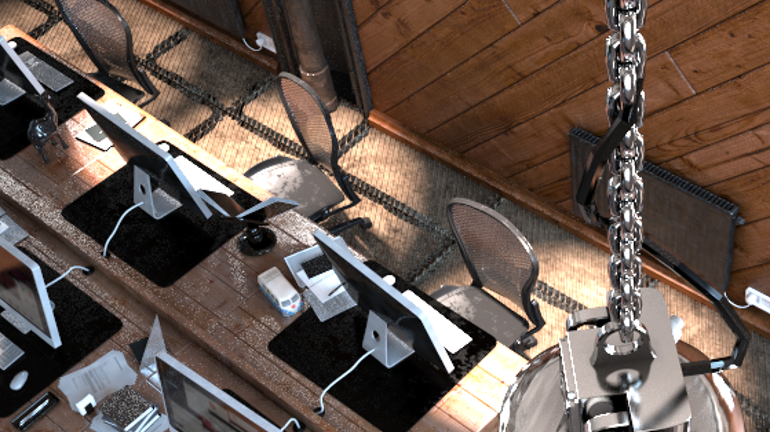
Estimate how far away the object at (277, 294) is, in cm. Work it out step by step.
Edges: (263, 272), (297, 312)
Actual span ≈ 25.0 cm
Apparent span = sqrt((297 - 263)^2 + (312 - 272)^2) = 52 px
Focal length ≈ 1220 px
Distance from the camera = focal length * actual span / apparent span = 1220 * 25.0 / 52 = 586.5 cm
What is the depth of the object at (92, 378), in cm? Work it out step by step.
Edges: (66, 398), (127, 362)
Actual span ≈ 31.9 cm
Apparent span = sqrt((127 - 66)^2 + (398 - 362)^2) = 71 px
Distance from the camera = focal length * actual span / apparent span = 1220 * 31.9 / 71 = 548.1 cm
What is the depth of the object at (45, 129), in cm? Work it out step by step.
Edges: (43, 97), (65, 150)
Actual span ≈ 30.0 cm
Apparent span = sqrt((65 - 43)^2 + (150 - 97)^2) = 57 px
Distance from the camera = focal length * actual span / apparent span = 1220 * 30.0 / 57 = 642.1 cm
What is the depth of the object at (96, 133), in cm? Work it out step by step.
Edges: (127, 108), (90, 146)
Actual span ≈ 28.5 cm
Apparent span = sqrt((127 - 90)^2 + (146 - 108)^2) = 53 px
Distance from the camera = focal length * actual span / apparent span = 1220 * 28.5 / 53 = 656.0 cm
